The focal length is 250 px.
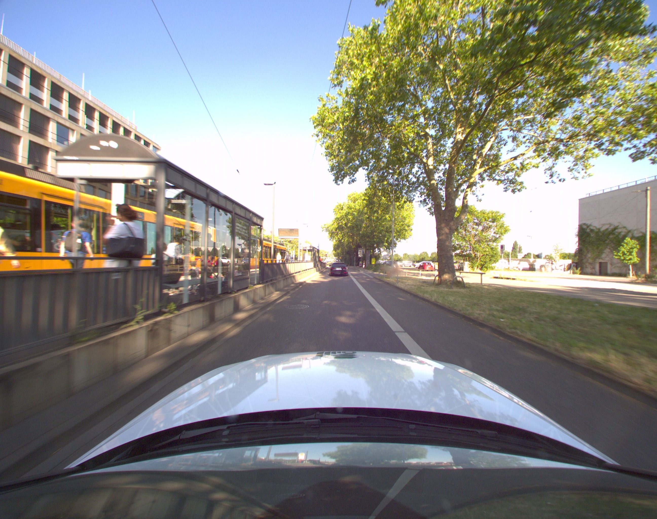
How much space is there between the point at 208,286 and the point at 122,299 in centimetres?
337

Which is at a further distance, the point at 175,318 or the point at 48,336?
the point at 175,318

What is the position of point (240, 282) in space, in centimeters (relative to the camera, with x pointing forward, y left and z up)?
(747, 281, -74)

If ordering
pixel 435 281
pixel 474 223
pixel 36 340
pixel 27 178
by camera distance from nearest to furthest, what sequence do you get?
pixel 36 340 < pixel 27 178 < pixel 435 281 < pixel 474 223

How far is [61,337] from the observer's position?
2.61 m

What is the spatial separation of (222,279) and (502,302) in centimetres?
871

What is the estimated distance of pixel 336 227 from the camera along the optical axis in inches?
2172

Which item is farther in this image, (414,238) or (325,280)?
(414,238)

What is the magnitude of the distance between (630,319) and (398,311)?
4985 mm

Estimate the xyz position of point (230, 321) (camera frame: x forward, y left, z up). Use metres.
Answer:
(5.68, 2.37, -1.46)

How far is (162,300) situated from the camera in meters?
3.52

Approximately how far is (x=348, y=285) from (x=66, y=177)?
12.5m

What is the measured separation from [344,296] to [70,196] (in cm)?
925

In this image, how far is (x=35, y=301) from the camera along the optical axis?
239 centimetres

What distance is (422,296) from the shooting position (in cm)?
952

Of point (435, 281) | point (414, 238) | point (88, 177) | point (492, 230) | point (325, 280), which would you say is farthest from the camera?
point (414, 238)

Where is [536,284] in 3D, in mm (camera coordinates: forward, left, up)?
(15308, -12694, -1647)

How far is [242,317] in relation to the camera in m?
6.11

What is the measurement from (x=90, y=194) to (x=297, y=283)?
32.4 feet

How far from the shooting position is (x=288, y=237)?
1973cm

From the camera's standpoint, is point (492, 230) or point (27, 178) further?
point (492, 230)

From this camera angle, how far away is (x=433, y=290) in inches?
416

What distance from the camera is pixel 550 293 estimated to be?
34.6ft
